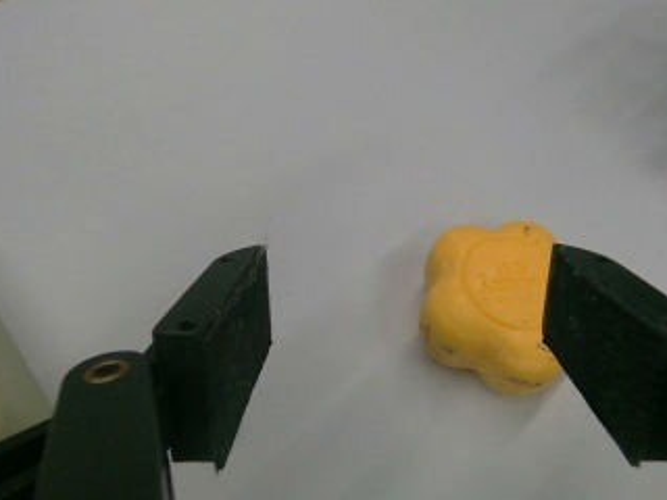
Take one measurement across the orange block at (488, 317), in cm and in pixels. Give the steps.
True size ≈ 5.7 cm
Edge pixels: (483, 230), (493, 388)
Size in pixels = √((493 − 483)² + (388 − 230)²) = 158 px
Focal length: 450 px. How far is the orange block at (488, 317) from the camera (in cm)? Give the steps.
Depth = focal length × true size ÷ size in pixels = 450 × 5.7 ÷ 158 = 16.2 cm
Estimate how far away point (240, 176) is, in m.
0.225
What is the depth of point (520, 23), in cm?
31.9
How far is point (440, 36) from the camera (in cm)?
30.6
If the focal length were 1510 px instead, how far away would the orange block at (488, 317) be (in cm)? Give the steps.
Depth = focal length × true size ÷ size in pixels = 1510 × 5.7 ÷ 158 = 54.5 cm
